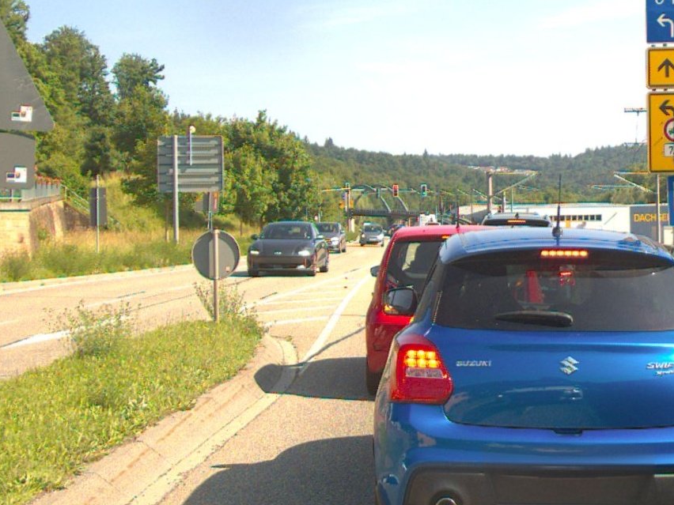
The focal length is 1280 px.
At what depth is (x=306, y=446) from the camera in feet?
28.9

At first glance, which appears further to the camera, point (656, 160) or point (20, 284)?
point (20, 284)

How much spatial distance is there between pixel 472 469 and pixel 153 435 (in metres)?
3.63

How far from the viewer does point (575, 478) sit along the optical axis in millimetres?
5483

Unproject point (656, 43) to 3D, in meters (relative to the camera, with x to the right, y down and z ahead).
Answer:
(4.90, -3.07, 19.19)

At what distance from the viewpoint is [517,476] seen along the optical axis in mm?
5395

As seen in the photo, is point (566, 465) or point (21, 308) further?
point (21, 308)

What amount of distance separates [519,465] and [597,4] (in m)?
14.9

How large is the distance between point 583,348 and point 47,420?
4.24 m

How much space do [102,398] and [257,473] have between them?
5.96ft

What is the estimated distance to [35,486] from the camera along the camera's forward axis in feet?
22.0

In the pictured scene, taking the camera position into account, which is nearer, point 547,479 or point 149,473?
point 547,479

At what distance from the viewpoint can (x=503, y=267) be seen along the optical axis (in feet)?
18.7

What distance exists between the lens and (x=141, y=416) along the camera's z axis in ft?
29.4

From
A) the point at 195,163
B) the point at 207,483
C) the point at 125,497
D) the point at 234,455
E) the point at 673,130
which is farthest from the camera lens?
the point at 195,163

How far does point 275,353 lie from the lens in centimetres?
1413

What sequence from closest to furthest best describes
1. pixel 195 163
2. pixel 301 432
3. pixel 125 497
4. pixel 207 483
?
pixel 125 497 → pixel 207 483 → pixel 301 432 → pixel 195 163

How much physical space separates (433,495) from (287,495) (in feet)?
6.30

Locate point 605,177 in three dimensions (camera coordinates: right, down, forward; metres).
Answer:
(4.15, -1.11, 19.47)

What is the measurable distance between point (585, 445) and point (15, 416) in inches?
184

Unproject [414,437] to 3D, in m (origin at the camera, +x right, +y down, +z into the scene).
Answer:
(0.33, 0.76, 5.50)

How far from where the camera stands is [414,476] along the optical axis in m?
5.44

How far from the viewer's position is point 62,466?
23.7 ft
